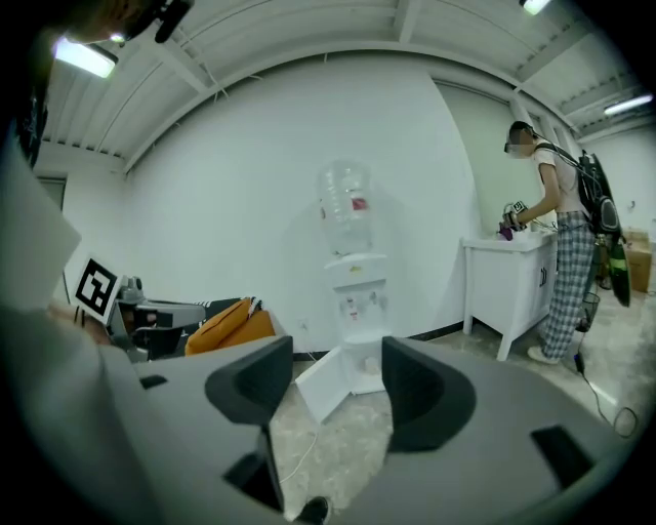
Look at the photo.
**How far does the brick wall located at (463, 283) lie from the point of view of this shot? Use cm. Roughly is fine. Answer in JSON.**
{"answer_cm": null}

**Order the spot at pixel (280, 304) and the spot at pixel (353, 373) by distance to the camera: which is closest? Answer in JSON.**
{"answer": "spot at pixel (353, 373)"}

